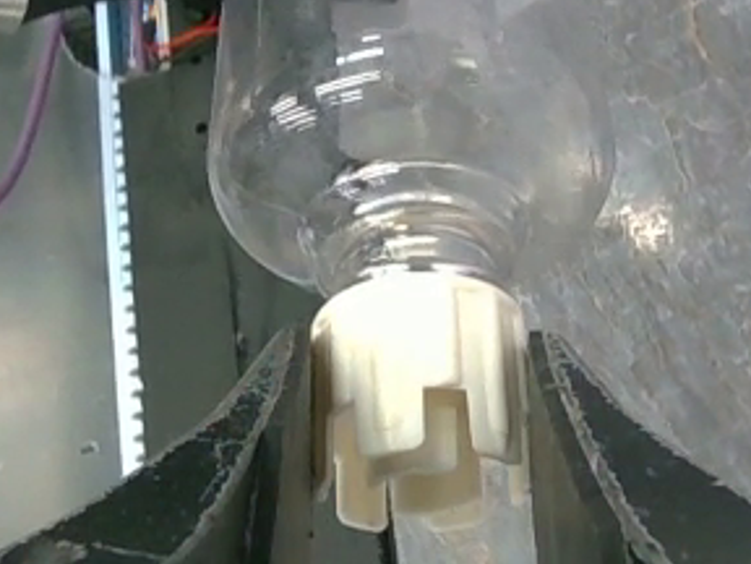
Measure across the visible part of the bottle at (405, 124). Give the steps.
Physical size: about 6.8 cm
Edge pixels: (216, 107), (610, 144)
Size in pixels = sqrt((610 - 216)^2 + (144 - 107)^2) = 396 px
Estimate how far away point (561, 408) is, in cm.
11.5
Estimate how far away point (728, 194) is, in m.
0.47
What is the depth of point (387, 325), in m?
0.14
